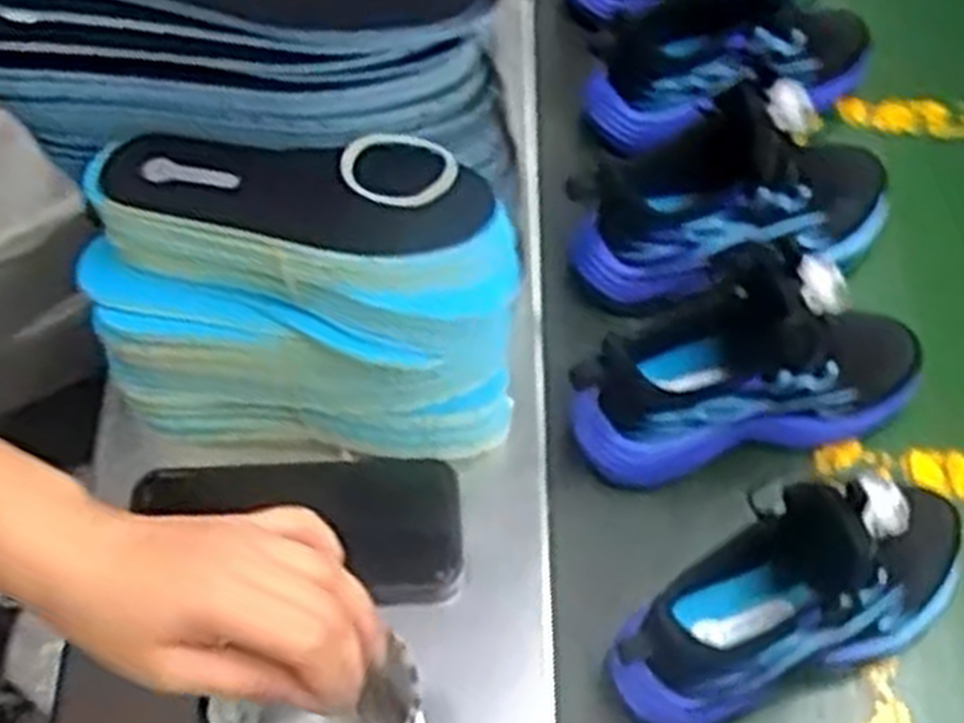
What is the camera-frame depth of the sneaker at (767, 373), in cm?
65.7
